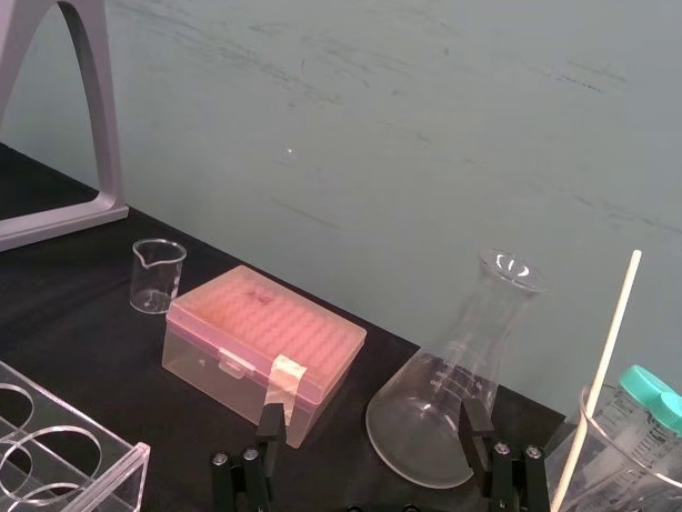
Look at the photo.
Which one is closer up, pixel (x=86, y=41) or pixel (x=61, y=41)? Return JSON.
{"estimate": "pixel (x=86, y=41)"}

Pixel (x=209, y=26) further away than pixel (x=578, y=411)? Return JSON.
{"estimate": true}

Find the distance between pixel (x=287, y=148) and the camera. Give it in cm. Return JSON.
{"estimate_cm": 69.3}

